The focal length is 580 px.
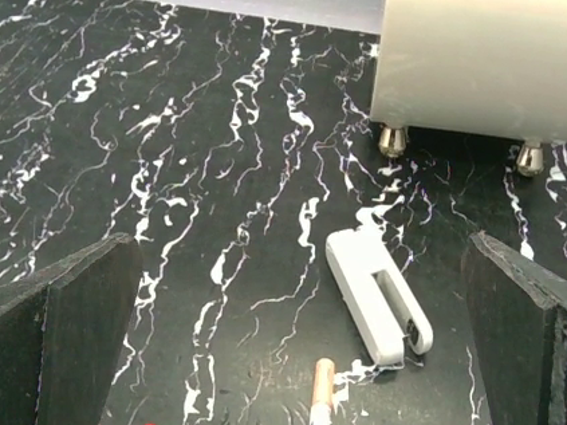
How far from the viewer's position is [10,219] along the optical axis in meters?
0.471

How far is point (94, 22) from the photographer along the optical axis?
2.181 feet

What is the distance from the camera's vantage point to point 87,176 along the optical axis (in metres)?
0.503

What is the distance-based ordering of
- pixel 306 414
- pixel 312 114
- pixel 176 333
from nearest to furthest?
pixel 306 414, pixel 176 333, pixel 312 114

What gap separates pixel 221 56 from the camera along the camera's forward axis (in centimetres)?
62.6

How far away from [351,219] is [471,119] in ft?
0.412

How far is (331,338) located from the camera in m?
0.406

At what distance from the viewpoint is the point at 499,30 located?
0.379 meters

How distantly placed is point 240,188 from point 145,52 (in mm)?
226

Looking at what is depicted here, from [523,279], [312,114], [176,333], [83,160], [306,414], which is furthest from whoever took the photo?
[312,114]

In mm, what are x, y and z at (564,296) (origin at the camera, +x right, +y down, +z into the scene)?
(47, 14, 94)

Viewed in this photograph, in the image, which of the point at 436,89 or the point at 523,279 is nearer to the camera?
the point at 523,279

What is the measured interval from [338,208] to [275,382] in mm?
160

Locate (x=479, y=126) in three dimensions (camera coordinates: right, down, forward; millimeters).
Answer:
(162, -71, 465)

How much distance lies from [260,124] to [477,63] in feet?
0.734

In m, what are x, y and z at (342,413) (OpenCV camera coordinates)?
(0.038, 0.126, 0.371)

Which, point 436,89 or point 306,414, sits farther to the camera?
point 436,89

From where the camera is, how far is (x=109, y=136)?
21.19 inches

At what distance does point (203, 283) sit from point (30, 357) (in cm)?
33.8

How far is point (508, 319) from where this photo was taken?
0.111 metres

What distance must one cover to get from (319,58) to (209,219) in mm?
255

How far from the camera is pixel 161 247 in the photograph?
1.497 feet
